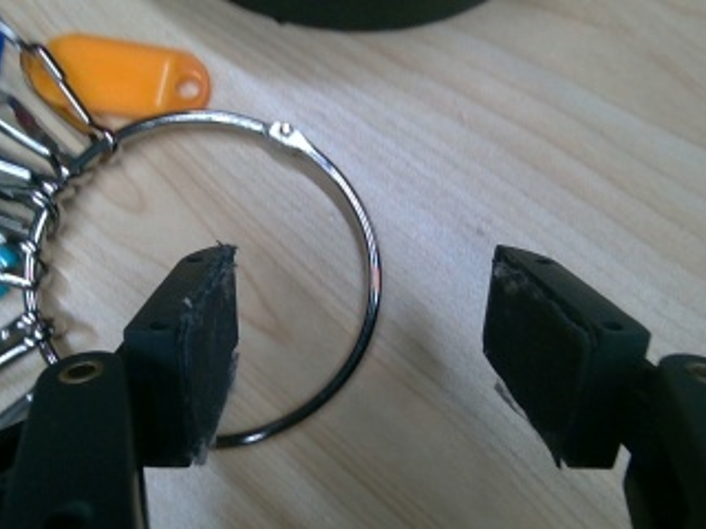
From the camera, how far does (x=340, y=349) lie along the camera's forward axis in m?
0.12

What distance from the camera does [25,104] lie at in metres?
0.13

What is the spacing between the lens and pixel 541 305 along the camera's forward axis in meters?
0.08

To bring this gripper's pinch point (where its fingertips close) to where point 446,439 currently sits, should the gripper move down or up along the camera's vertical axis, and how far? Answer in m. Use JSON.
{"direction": "down", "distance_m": 0.037}

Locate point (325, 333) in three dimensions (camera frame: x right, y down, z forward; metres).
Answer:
(-0.007, 0.018, 0.123)

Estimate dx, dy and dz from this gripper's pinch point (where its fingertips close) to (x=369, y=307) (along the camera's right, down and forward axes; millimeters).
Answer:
(2, 5, 11)

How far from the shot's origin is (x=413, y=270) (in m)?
0.13

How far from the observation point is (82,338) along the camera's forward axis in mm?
115

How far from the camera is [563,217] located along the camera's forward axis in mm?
137

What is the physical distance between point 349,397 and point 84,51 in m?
0.12

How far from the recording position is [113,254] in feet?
0.39

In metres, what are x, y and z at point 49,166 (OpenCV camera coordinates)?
(-0.081, -0.026, 0.122)

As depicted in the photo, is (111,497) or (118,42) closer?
(111,497)

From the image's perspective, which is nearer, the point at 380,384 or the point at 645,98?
the point at 380,384

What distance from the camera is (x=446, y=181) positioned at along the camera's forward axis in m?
0.14

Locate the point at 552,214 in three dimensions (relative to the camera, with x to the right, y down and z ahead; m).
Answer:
(0.055, -0.014, 0.137)

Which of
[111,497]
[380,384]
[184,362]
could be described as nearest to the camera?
[111,497]

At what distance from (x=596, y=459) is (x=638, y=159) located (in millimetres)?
102

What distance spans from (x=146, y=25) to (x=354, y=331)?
10.7cm

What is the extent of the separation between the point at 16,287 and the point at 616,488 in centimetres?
15.6

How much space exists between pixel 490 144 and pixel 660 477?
9.7 cm

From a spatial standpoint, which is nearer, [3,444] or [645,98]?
[3,444]

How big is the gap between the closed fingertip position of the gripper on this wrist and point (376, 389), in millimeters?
27

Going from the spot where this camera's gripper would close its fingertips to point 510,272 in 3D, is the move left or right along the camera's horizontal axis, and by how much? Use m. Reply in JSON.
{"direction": "right", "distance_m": 0.028}

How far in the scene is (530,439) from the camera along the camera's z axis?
12.3 centimetres

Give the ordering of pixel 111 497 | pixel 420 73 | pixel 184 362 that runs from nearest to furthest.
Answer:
1. pixel 111 497
2. pixel 184 362
3. pixel 420 73

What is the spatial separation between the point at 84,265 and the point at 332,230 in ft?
0.21
